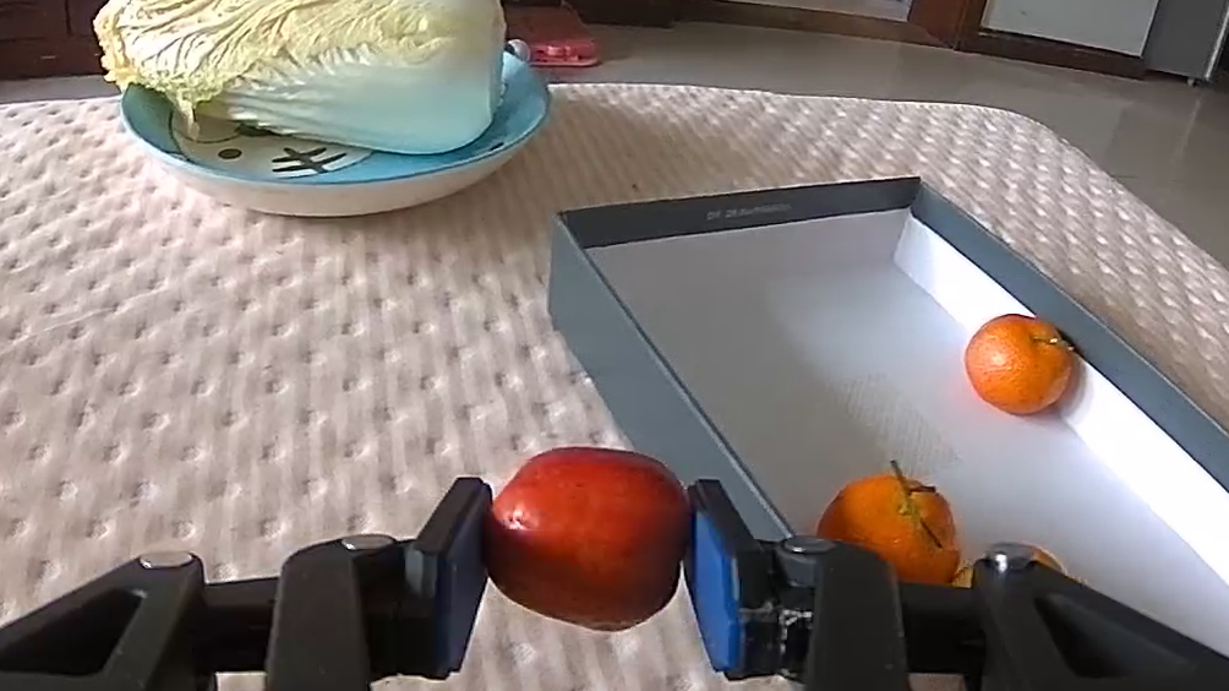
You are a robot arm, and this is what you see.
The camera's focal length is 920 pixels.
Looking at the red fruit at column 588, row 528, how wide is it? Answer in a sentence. The true width of the red fruit at column 588, row 528 is 3.0cm.
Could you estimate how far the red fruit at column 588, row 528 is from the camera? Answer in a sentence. As far as I can tell, the red fruit at column 588, row 528 is 12.9cm from the camera.
